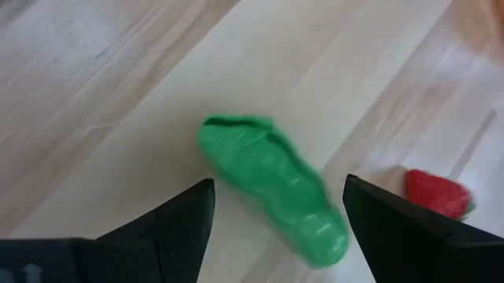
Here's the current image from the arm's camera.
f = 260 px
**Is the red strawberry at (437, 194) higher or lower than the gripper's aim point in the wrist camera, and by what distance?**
2.2 centimeters down

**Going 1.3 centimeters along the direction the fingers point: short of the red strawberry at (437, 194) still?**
Yes

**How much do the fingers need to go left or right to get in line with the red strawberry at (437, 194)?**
9.5 centimeters to the right

